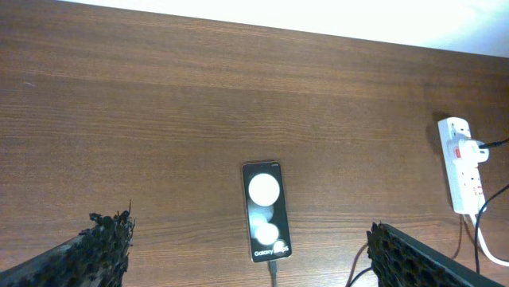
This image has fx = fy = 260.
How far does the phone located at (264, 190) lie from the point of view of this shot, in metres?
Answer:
Roughly 0.457 m from the viewpoint.
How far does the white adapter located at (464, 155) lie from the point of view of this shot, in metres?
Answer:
Roughly 0.518 m from the viewpoint.
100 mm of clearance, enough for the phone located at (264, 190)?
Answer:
yes
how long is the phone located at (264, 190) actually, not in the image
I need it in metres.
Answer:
0.165 m.
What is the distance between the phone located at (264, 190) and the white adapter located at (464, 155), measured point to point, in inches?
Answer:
Approximately 16.4 in.
